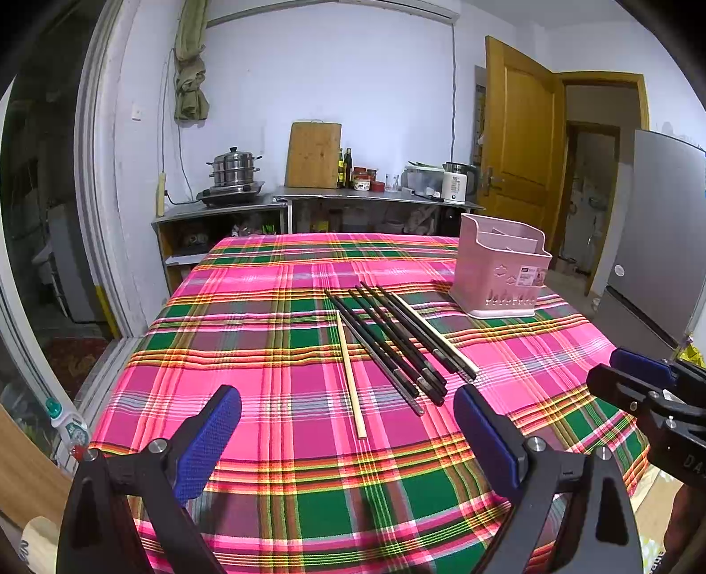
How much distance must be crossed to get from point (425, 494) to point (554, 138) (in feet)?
7.60

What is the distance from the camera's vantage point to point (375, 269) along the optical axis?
528mm

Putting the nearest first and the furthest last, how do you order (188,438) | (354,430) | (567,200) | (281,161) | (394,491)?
(188,438) < (394,491) < (354,430) < (281,161) < (567,200)

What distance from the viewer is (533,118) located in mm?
1320

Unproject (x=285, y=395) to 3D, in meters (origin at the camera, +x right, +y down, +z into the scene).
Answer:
(-0.065, 0.103, 0.243)

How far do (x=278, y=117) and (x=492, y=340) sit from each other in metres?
1.76

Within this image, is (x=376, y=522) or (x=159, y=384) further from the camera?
(x=159, y=384)

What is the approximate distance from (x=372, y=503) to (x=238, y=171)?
1.53 metres

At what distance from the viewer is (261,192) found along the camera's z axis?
5.175 ft

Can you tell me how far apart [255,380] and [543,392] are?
12.91 inches

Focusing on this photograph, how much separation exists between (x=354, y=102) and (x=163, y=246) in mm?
1465

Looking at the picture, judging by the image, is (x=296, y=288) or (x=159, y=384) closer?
(x=159, y=384)

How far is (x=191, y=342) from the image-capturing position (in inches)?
11.60

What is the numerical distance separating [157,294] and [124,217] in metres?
0.50

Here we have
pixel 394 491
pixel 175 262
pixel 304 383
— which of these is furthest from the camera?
pixel 175 262

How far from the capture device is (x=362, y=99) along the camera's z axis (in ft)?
4.94

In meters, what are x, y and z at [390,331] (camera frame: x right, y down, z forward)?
(0.048, 0.056, 0.347)

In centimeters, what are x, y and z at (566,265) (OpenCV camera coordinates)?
(290.3, -36.7, 287.4)

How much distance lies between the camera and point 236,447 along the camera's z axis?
184 millimetres

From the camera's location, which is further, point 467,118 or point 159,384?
point 467,118

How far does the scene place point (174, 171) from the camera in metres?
1.28

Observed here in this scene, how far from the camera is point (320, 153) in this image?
157.5cm

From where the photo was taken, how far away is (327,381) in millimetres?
264
